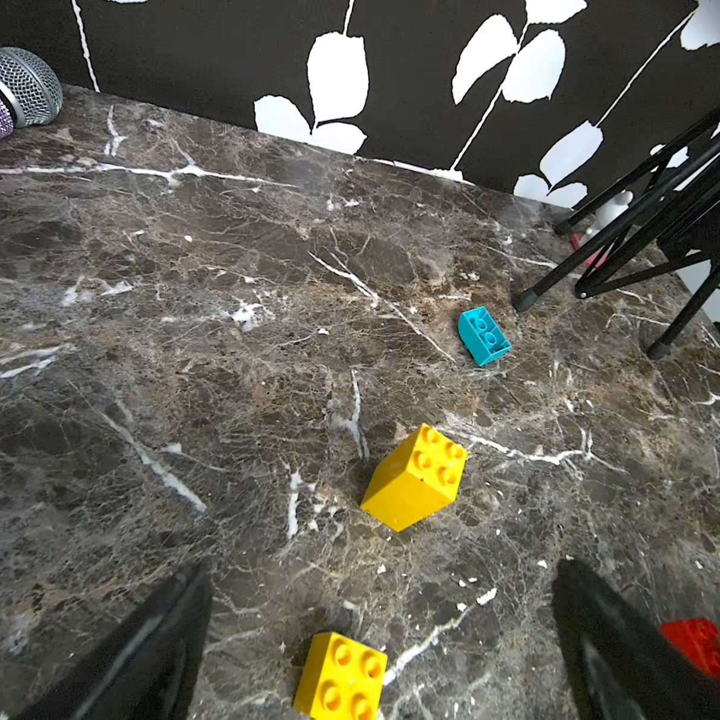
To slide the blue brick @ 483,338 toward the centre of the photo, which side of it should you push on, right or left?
right
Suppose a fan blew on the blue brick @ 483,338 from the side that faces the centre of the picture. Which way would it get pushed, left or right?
right
